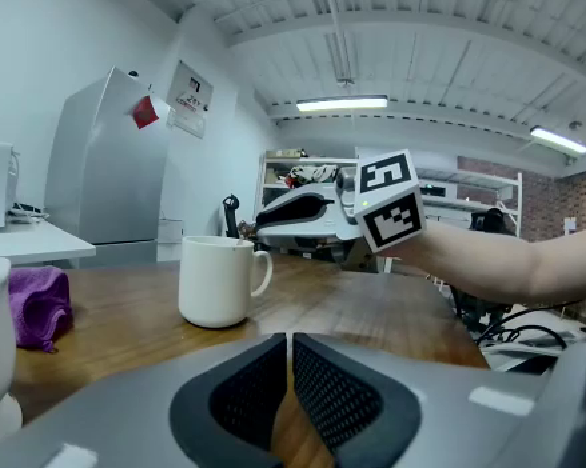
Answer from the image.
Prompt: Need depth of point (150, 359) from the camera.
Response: Roughly 129 mm.

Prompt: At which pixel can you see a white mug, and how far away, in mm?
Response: (215, 282), 194 mm

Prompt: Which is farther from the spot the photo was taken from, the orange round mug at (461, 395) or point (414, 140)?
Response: This photo doesn't show any orange round mug.

